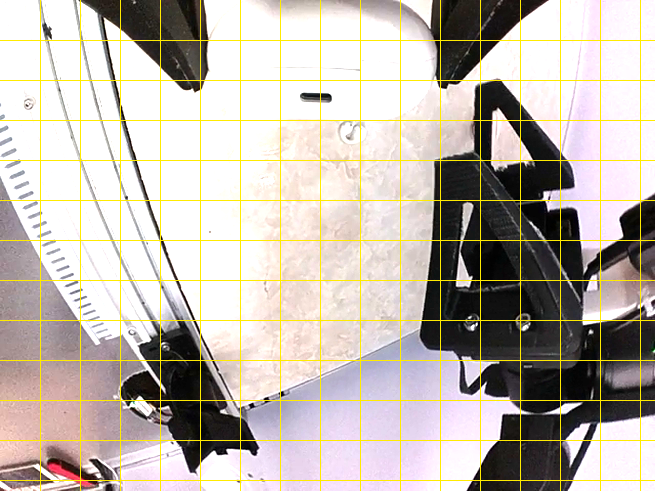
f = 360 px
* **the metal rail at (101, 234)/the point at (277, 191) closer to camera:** The metal rail at (101, 234).
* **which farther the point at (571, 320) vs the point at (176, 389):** The point at (176, 389).
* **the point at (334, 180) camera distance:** 40.2 centimeters.
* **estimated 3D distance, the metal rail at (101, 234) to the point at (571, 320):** 36.7 centimeters.
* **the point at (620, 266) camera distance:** 13.7 centimeters.
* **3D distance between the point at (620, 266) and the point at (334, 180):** 31.0 centimeters.
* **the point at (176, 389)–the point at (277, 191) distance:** 28.3 centimeters.
